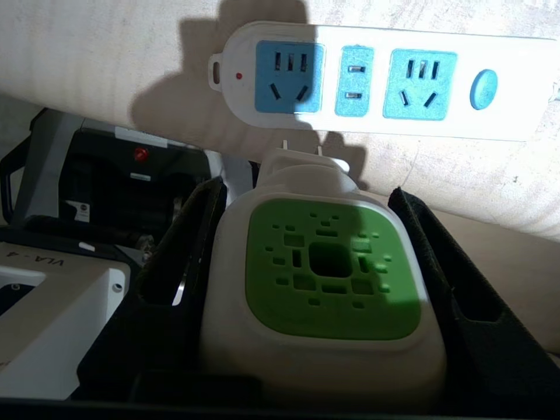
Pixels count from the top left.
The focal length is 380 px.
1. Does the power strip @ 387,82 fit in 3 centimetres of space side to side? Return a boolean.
False
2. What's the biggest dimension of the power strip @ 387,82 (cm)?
17.7
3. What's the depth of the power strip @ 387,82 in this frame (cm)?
18.4
